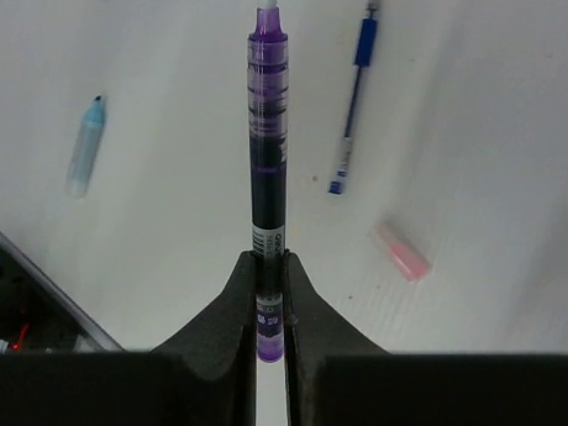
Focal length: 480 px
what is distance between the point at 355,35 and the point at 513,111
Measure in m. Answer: 0.11m.
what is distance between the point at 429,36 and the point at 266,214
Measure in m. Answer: 0.21m.
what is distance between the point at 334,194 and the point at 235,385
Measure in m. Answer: 0.27m.
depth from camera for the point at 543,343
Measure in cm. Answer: 25cm.
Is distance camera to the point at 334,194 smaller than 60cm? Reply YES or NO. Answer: YES.
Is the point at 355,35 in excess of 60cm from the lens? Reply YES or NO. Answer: NO.
